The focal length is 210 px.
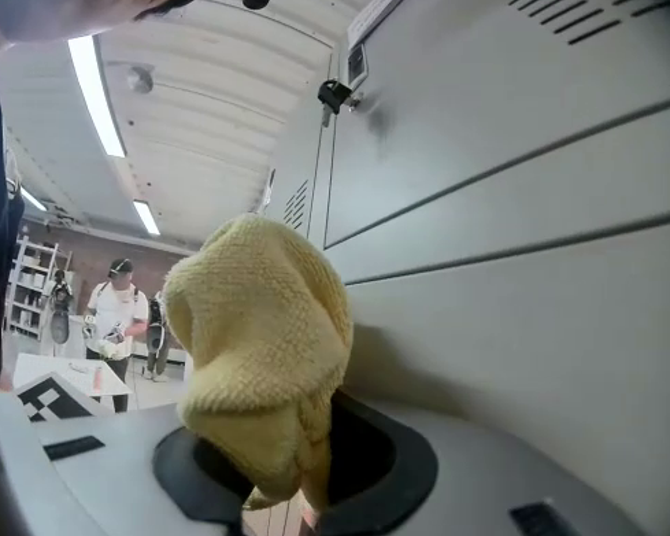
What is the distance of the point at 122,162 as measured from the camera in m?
1.559

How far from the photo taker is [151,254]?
137.33 inches

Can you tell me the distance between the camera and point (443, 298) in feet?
0.245

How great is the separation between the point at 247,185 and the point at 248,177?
187 mm

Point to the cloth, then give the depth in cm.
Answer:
(258,346), 6.2 cm

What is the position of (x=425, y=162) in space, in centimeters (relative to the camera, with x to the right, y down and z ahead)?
(4.5, -5.2, 9.6)

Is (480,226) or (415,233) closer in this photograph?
(480,226)

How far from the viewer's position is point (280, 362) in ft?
0.208

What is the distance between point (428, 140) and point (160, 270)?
518.1 cm

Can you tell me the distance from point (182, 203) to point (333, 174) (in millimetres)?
3489

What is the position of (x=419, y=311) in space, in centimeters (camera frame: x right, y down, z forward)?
(3.5, 1.7, 8.1)

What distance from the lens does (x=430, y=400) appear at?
0.215 feet

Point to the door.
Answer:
[544, 277]

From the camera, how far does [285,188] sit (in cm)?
31.1

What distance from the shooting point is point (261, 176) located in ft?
7.243

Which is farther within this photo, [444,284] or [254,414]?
[444,284]

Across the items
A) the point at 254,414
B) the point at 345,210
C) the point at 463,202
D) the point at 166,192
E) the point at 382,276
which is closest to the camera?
the point at 254,414

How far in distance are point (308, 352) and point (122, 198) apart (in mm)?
4119

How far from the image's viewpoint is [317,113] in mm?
269
